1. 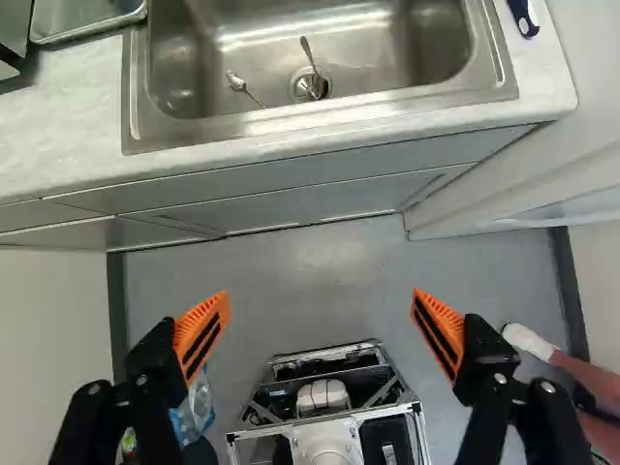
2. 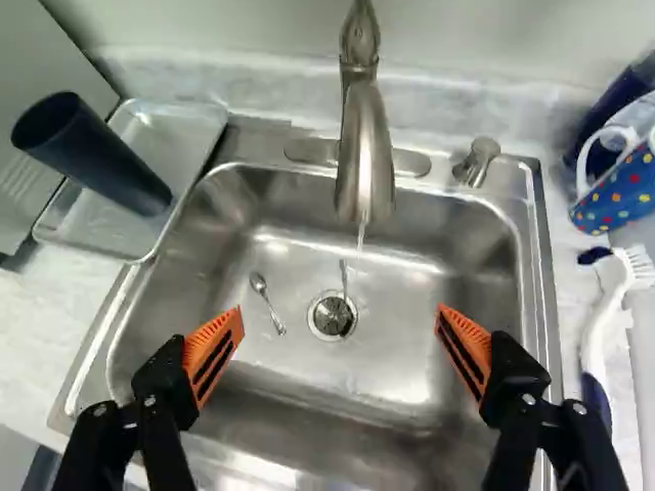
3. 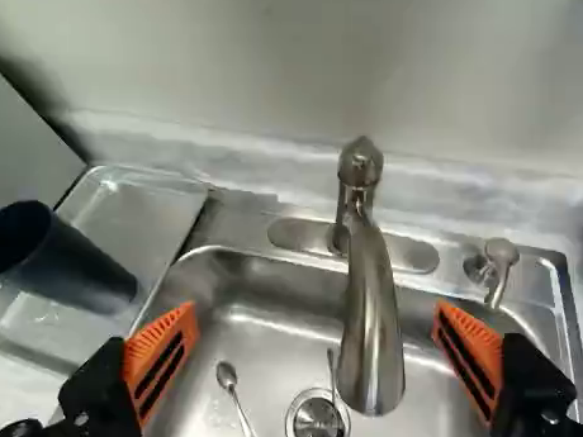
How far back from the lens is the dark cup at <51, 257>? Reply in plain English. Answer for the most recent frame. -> The dark cup at <51, 257> is at a depth of 320 mm.
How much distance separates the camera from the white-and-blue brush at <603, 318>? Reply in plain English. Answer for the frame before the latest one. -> Looking through the camera, the white-and-blue brush at <603, 318> is about 304 mm away.
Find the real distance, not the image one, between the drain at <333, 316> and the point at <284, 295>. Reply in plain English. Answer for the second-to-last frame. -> The real-world distance between the drain at <333, 316> and the point at <284, 295> is approximately 124 mm.
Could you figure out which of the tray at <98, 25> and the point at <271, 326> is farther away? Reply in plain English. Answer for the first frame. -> Measured from the camera, the farther of the tray at <98, 25> and the point at <271, 326> is the point at <271, 326>.
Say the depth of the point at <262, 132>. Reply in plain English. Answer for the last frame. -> Relative to the camera, the point at <262, 132> sits at a depth of 476 mm.
